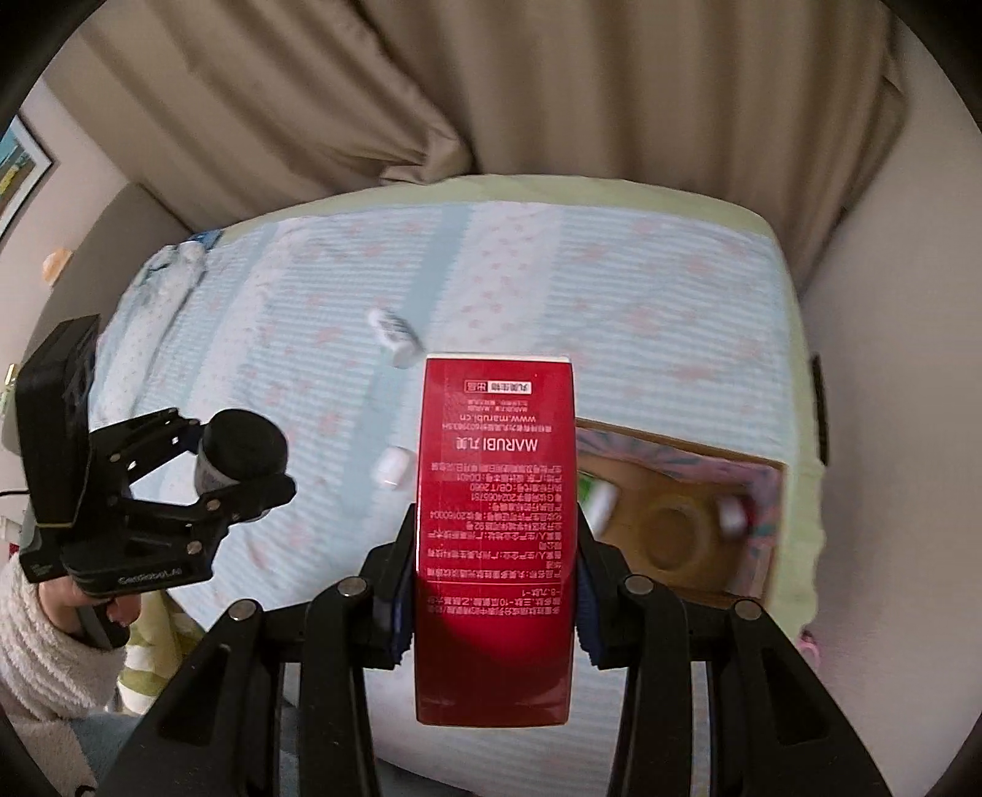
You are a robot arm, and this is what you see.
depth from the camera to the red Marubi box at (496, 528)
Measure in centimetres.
8.6 cm.
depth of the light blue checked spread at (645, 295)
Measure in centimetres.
50.6 cm.
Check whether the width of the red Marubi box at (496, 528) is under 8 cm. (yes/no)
Yes.
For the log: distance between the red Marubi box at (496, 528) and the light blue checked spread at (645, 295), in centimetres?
51.7 cm.
